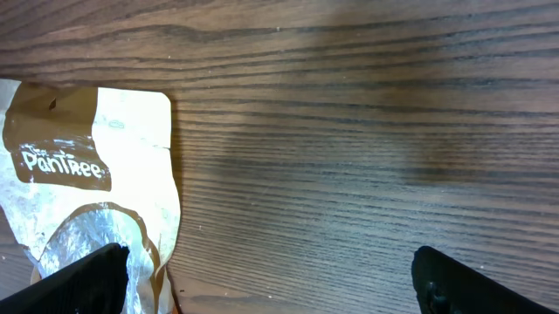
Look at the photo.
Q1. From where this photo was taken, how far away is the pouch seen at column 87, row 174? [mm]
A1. 170mm

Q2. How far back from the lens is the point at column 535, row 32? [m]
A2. 0.088m

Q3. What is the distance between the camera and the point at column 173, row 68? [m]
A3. 0.139m

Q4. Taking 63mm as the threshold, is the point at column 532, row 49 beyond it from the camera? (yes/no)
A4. Yes

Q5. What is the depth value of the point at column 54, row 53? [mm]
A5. 165mm

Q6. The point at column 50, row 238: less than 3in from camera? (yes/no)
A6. No

